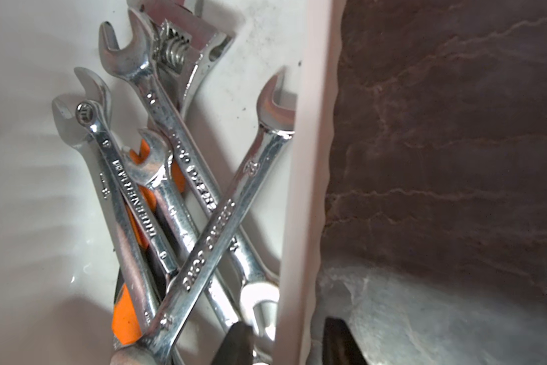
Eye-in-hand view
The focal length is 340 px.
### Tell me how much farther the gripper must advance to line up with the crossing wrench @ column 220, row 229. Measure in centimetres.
5.0 cm

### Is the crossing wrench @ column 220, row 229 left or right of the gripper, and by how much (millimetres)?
left by 27 mm

